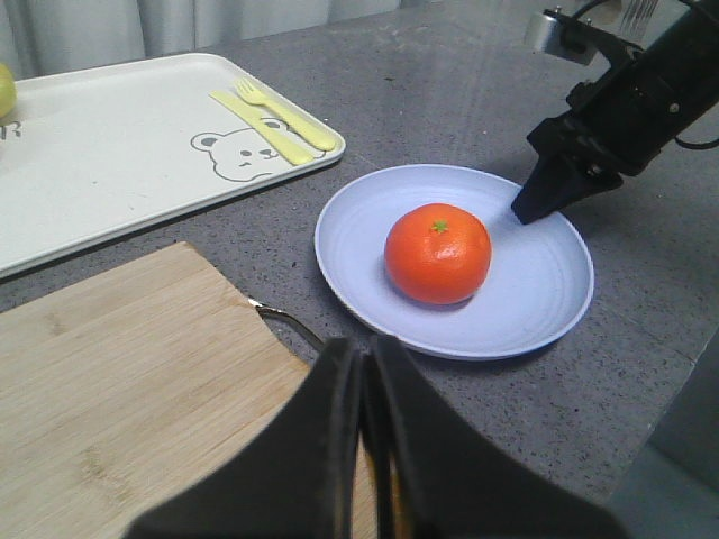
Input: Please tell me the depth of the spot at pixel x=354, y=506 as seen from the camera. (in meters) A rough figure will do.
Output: 0.19m
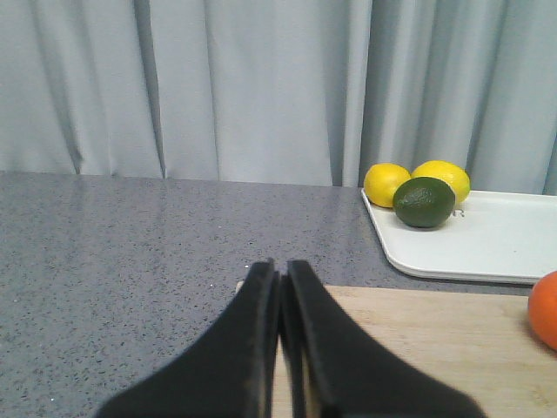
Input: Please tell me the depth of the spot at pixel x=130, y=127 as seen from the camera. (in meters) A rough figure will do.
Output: 0.66m
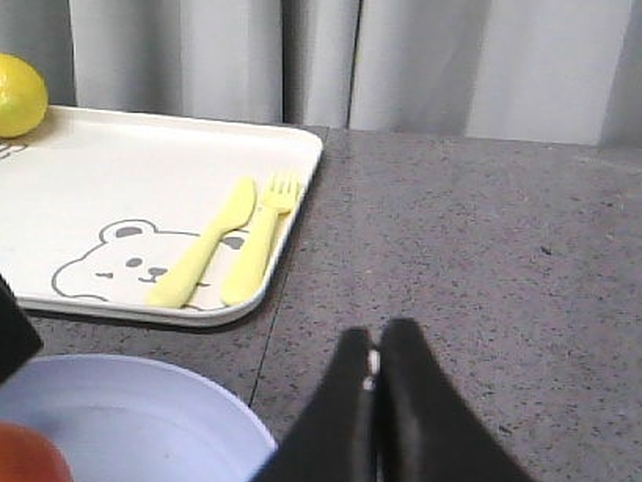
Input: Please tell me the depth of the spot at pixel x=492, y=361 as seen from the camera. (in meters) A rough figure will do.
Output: 0.43m
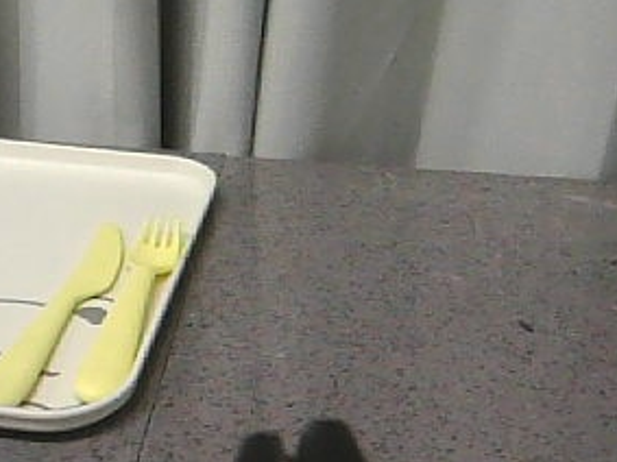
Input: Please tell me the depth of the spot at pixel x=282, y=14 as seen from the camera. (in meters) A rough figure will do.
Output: 0.67m
